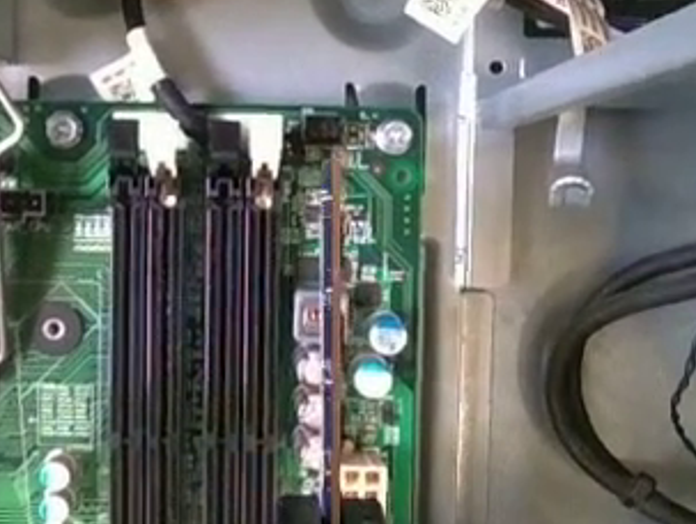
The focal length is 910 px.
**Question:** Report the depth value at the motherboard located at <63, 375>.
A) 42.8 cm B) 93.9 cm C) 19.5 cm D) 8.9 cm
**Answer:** C

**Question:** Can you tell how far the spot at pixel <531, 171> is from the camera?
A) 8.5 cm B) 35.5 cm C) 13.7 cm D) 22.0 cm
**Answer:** D

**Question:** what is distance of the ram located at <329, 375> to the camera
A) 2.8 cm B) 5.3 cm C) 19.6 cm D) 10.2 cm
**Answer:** C

